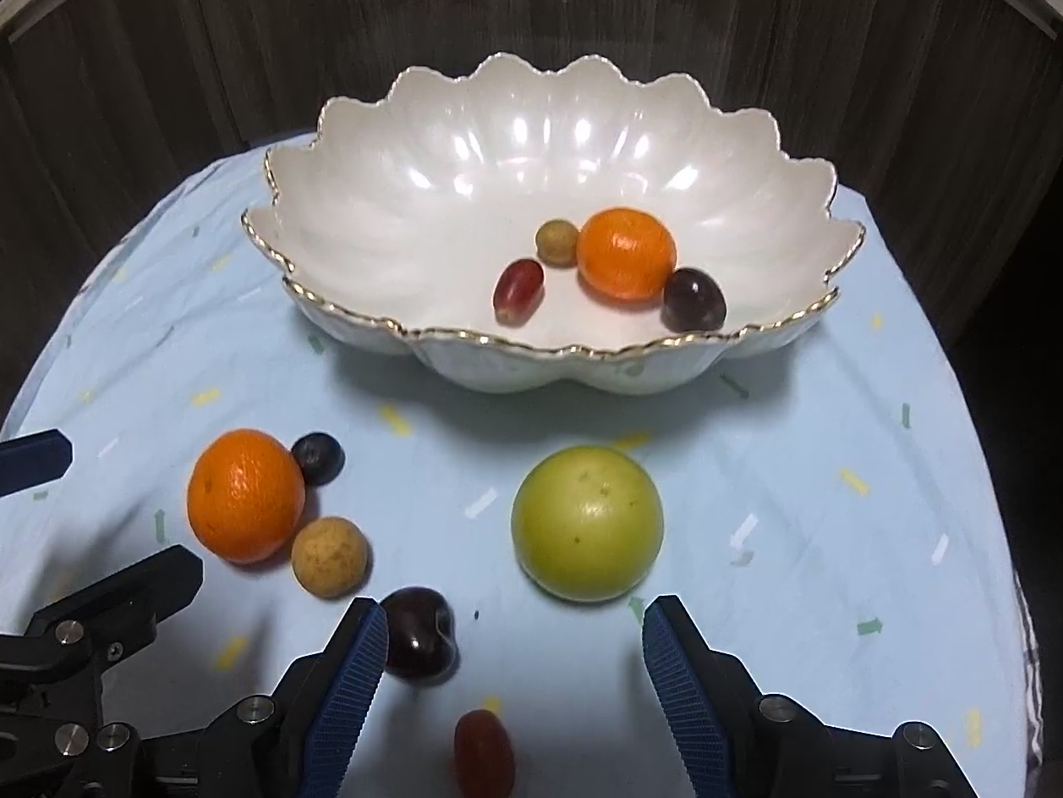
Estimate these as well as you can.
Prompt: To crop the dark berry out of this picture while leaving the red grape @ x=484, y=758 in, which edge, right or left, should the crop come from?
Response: Left

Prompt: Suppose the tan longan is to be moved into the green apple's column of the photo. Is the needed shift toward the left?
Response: No

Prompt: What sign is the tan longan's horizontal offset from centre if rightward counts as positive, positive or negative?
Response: Negative

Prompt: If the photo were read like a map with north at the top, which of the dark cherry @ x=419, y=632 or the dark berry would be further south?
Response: The dark cherry

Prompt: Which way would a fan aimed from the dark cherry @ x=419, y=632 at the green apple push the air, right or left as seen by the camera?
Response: Right

